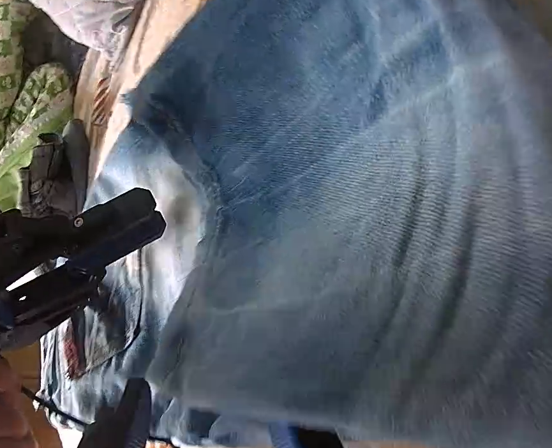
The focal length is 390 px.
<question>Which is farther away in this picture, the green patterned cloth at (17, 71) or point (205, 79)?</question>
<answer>The green patterned cloth at (17, 71)</answer>
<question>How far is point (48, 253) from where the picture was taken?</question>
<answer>162 millimetres</answer>
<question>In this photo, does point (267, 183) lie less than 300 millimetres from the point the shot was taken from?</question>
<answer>Yes</answer>
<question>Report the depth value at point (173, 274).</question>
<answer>215 millimetres</answer>
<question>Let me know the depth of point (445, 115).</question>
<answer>83 millimetres</answer>
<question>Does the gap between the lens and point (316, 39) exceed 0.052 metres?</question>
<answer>Yes</answer>
